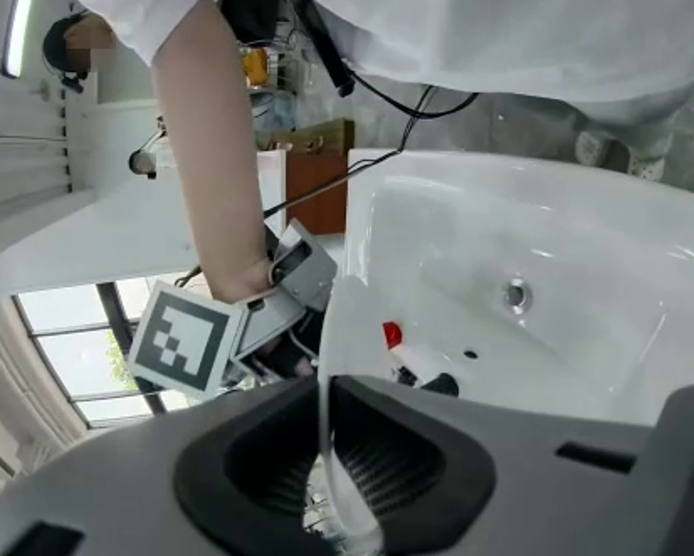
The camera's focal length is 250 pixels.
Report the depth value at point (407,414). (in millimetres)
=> 74mm
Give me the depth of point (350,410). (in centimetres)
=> 9.1cm
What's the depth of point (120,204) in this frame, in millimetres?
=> 2488mm
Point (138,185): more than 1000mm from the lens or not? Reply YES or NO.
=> YES
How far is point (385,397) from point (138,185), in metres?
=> 3.866m
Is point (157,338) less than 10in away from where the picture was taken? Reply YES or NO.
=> YES
